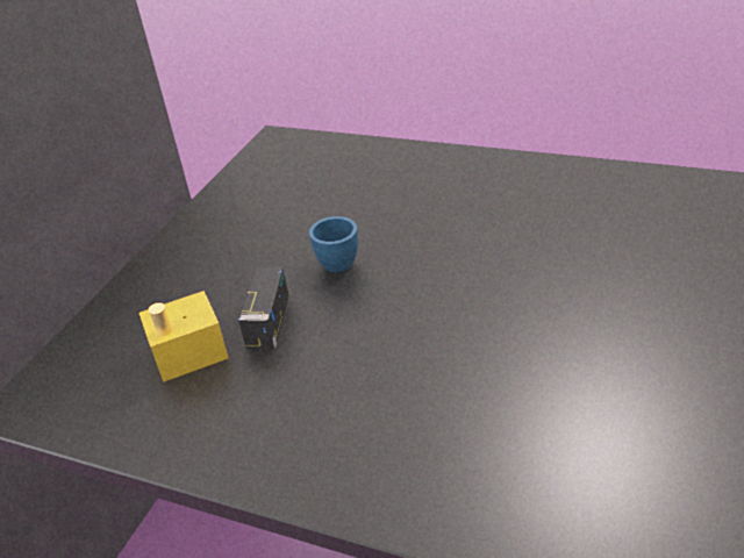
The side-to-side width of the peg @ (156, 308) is 1.9 centimetres.
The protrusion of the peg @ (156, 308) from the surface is 3.7 centimetres.
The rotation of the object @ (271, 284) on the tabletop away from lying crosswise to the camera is 85 degrees.
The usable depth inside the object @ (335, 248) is 5.3 centimetres.
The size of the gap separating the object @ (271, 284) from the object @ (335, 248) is 6.1 centimetres.
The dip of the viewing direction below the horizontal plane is 38 degrees.
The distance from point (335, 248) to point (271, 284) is 10.8 centimetres.
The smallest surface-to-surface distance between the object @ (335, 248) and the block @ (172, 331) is 16.9 centimetres.
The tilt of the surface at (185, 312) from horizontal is 1 degree.
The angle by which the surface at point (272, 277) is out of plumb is 89 degrees.
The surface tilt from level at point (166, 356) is 90 degrees.
